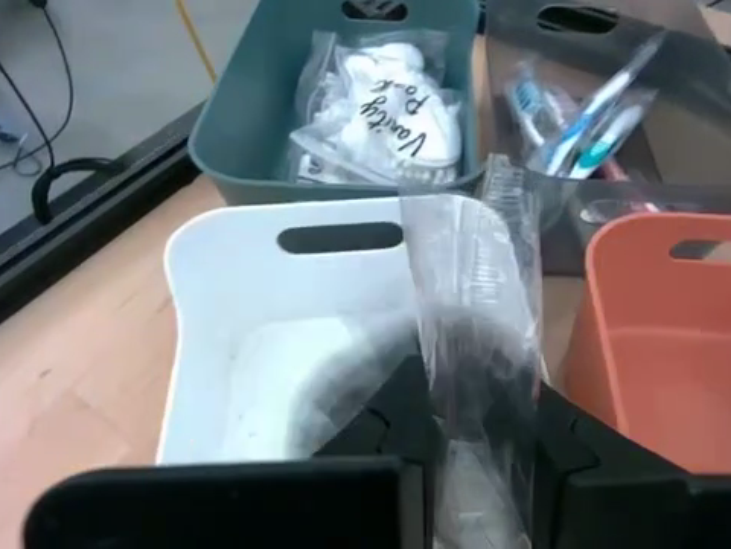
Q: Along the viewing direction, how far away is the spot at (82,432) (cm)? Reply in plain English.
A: The spot at (82,432) is at a depth of 24.3 centimeters.
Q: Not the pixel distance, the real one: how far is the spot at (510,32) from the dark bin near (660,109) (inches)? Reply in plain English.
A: The direct distance between the spot at (510,32) and the dark bin near (660,109) works out to 4.7 inches.
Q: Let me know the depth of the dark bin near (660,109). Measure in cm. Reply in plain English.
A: Seen from the camera, the dark bin near (660,109) lies at a depth of 32.6 centimeters.
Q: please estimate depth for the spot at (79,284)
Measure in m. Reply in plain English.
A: Looking through the camera, the spot at (79,284) is about 0.297 meters away.
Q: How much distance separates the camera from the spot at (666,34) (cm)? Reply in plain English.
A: The distance between the lens and the spot at (666,34) is 31.5 centimeters.
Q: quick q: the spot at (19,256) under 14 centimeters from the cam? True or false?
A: False.
